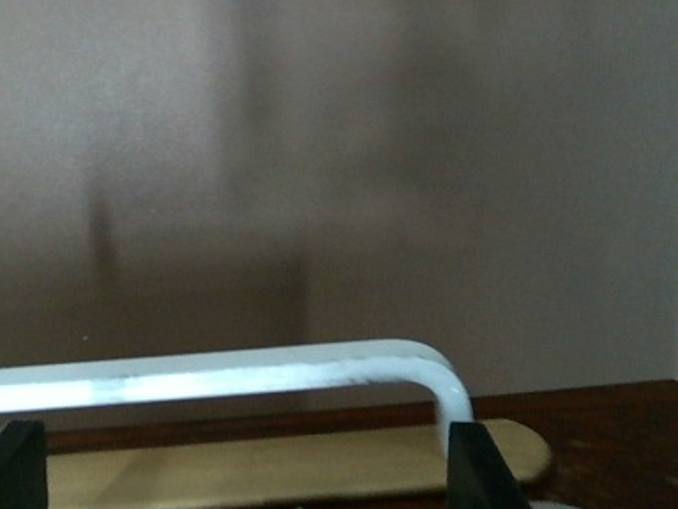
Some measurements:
how do i move the hand so it points straight at the white handle, left/right and up/down
Measure in cm.
Just 2.7 centimeters right and 1.1 centimeters up.
How far forward, along the gripper's axis, is the white handle from the tips of the jaws (cm)?
2.1 centimeters ahead.
